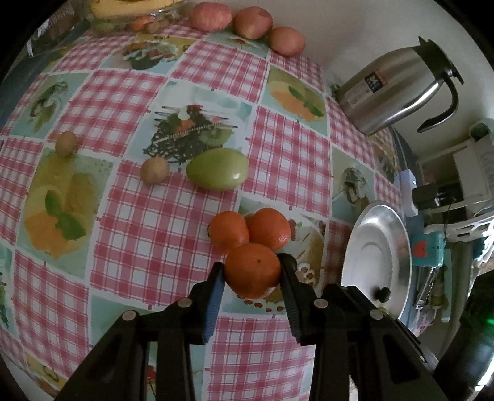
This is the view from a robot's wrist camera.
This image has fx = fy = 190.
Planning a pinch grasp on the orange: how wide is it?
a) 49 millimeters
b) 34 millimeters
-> b)
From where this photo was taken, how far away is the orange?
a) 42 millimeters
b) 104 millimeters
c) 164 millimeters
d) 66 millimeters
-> b)
